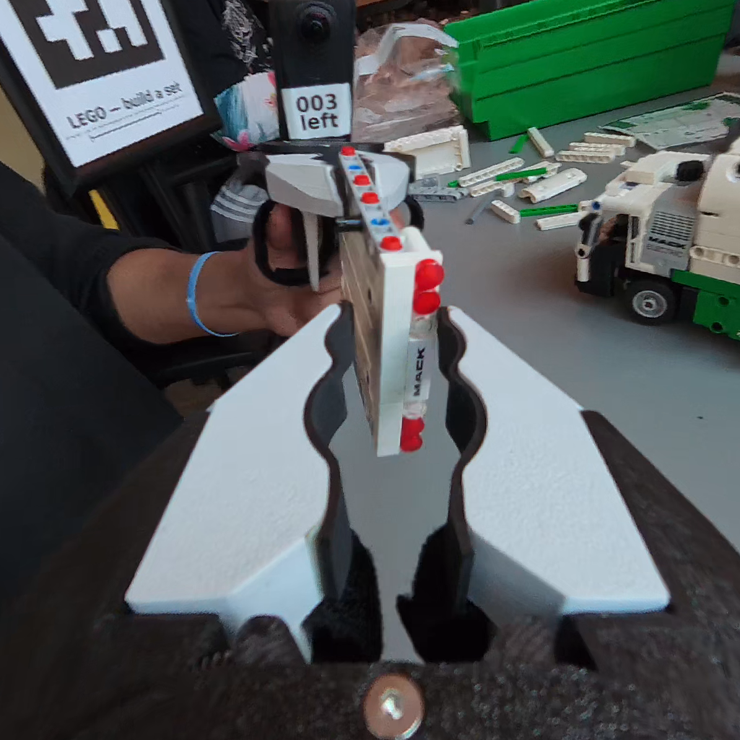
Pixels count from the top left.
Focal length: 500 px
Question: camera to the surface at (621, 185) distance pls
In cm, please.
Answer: The camera is 26.7 centimetres from the surface at (621, 185).

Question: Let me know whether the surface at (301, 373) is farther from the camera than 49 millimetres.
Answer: yes

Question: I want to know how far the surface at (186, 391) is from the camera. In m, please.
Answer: Around 0.704 metres.

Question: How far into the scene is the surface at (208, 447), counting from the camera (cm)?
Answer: 8.8 centimetres or so.

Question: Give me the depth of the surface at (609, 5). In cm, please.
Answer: 64.8 centimetres or so.

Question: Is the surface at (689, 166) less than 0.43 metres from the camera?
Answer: yes

